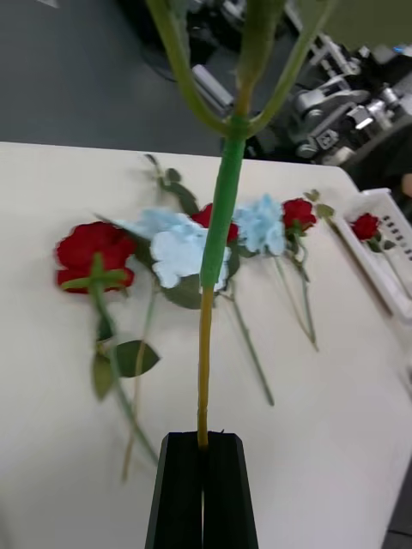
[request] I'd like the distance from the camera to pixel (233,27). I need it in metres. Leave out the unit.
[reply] 3.250
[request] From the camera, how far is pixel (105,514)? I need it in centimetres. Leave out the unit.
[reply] 30.3
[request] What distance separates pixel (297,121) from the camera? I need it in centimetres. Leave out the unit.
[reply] 221.0
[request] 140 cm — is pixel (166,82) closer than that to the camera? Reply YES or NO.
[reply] NO
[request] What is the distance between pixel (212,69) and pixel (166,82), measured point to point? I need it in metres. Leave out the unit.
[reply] 0.776
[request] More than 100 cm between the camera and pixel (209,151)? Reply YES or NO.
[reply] YES
